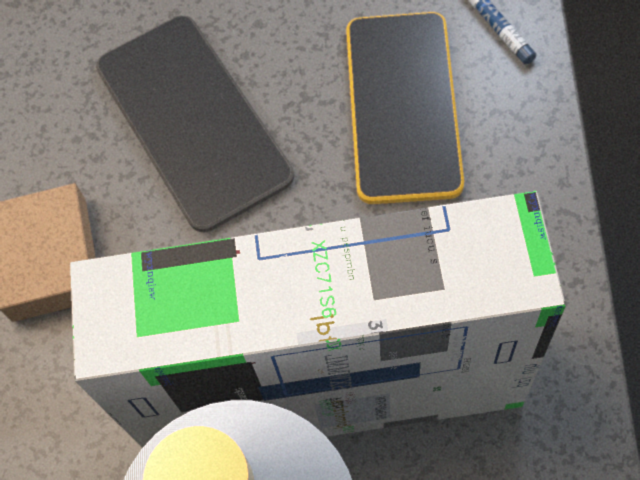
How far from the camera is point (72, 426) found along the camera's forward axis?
62.0 cm

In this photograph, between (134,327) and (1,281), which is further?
(1,281)

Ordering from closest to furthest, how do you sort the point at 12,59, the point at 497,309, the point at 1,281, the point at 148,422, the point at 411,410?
the point at 497,309, the point at 148,422, the point at 411,410, the point at 1,281, the point at 12,59

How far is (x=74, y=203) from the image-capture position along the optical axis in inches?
25.75

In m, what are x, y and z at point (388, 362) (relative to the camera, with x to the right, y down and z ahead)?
(0.033, 0.059, 0.490)

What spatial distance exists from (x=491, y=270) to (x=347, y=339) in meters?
0.072

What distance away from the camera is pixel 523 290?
45.4cm

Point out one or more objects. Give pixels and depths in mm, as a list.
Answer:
- phone (194, 123): 692 mm

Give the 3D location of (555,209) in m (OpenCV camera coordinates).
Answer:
(0.151, -0.020, 0.658)

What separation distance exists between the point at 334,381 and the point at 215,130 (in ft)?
0.802

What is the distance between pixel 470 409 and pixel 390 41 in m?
0.264

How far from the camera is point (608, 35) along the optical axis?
182.6 cm

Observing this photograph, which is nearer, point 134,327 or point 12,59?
point 134,327

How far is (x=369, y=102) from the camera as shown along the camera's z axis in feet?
2.263

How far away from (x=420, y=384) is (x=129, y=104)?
0.300 meters

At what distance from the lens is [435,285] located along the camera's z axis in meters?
0.458

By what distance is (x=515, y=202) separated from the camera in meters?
0.472

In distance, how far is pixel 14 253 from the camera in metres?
0.642
